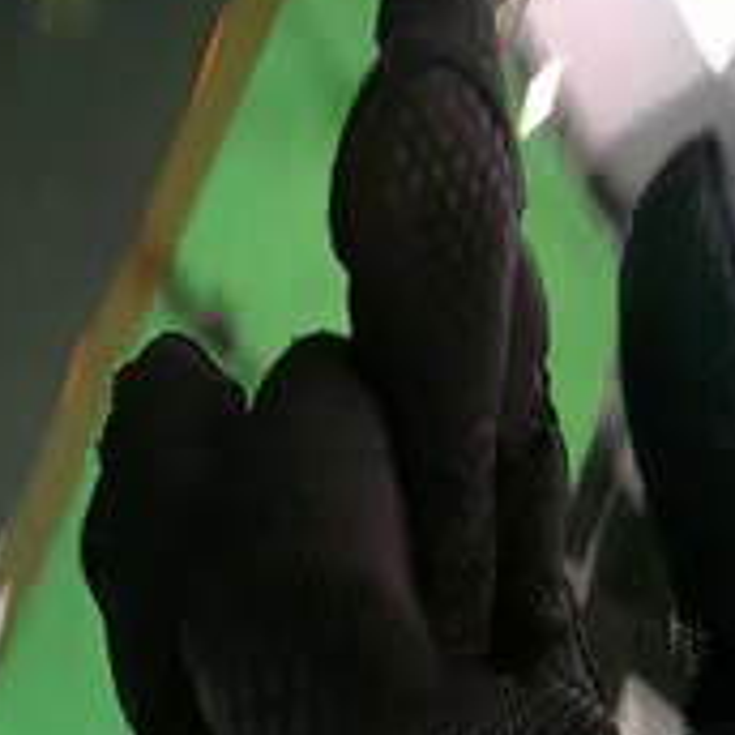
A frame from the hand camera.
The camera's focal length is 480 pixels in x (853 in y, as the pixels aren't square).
- Give me the range from the camera to the point at (61, 715).
[A] 2.514 m [B] 1.181 m [C] 0.555 m
- B
- Compare the point at (6, 301) with the point at (40, 343): which one is closer to the camera?
[A] the point at (6, 301) [B] the point at (40, 343)
- A
- Please tell me whether the point at (40, 301) or the point at (326, 301) is farther from the camera.
[A] the point at (40, 301) [B] the point at (326, 301)
- B
- Looking at this photo, what's the depth of the point at (19, 420)?
[A] 0.549 m [B] 0.282 m
- B
- Can you tell if the point at (151, 87) is more than 0.2 m away from the camera?
[A] No [B] Yes
- B
- If you measured straight from the point at (6, 301) to the point at (19, 420) with a ruler, what would you get?
[A] 0.074 m [B] 0.297 m [C] 0.148 m
- A
- Can you estimate how far the point at (326, 301) is from the point at (40, 343)?
[A] 1.015 m [B] 2.091 m
- A
